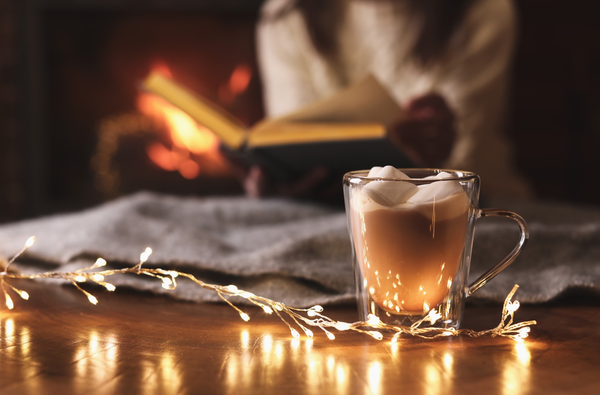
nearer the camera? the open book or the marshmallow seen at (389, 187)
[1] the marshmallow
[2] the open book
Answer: 1
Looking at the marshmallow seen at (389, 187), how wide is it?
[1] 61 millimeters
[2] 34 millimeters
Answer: 2
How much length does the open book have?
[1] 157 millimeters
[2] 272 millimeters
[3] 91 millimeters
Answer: 2
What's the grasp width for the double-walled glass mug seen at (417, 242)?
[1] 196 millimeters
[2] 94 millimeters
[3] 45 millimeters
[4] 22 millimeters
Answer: 2
